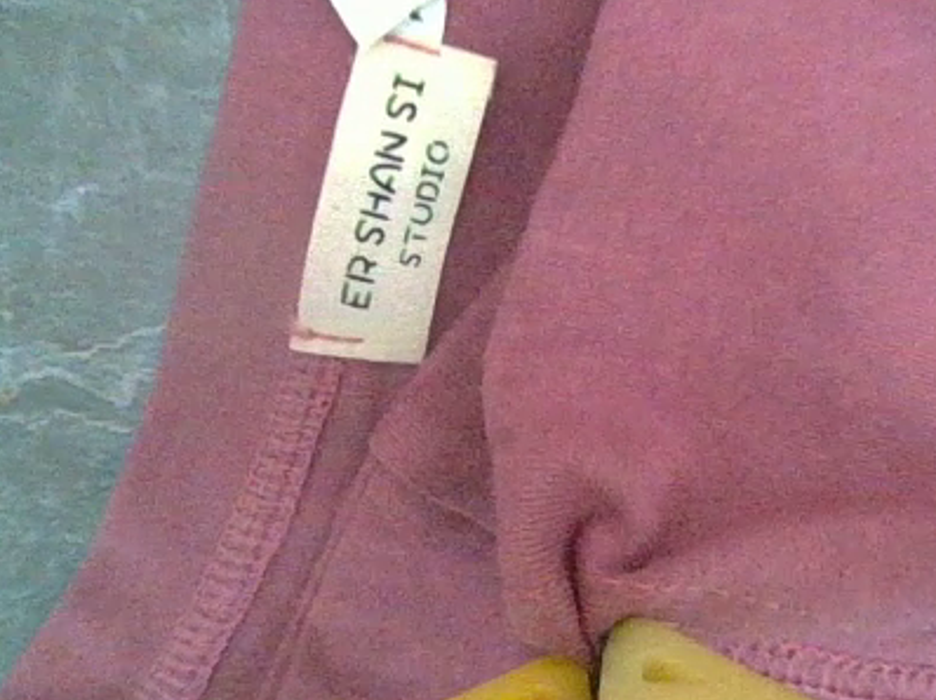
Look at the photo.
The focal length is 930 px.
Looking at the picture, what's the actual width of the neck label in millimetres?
around 16 mm

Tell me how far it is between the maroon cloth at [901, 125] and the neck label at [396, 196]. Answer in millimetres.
around 61 mm

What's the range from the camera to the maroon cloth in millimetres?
around 110 mm

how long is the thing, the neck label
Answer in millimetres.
around 40 mm

